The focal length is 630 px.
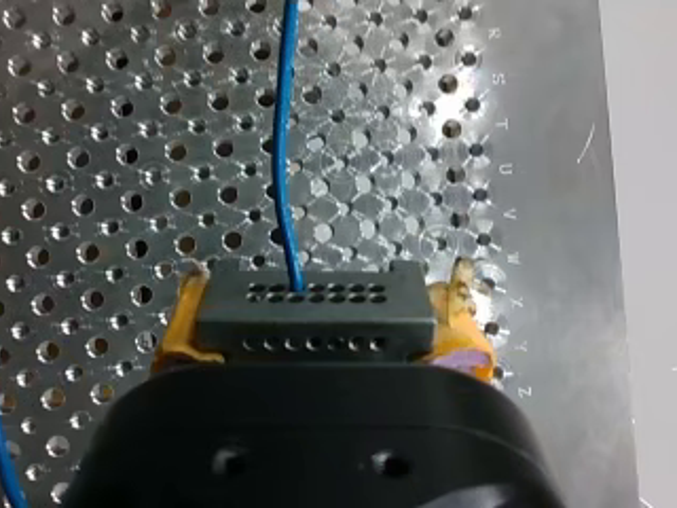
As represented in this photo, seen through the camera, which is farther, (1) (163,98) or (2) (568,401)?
(2) (568,401)

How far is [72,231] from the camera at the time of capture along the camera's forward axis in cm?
26.7

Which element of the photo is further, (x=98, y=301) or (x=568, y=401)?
(x=568, y=401)

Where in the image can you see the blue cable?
(282, 157)

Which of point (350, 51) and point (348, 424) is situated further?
point (350, 51)

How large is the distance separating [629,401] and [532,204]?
10.1cm

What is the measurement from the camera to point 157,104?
0.892ft

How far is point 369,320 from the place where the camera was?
0.115 metres

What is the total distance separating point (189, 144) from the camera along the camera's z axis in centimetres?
27.4

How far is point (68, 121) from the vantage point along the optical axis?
0.267 m

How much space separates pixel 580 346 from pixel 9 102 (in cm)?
27.3

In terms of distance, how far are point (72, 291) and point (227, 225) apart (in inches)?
2.80

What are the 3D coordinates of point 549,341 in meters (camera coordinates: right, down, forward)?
(0.096, 0.040, 0.293)

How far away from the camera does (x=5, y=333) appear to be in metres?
0.263

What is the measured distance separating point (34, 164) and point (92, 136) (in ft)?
0.089

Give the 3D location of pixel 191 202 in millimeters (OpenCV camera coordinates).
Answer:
(-64, -23, 274)

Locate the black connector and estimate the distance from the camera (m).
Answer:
(305, 312), 0.117 m

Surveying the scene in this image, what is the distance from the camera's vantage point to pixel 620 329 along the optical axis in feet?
0.979

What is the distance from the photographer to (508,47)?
0.293 metres
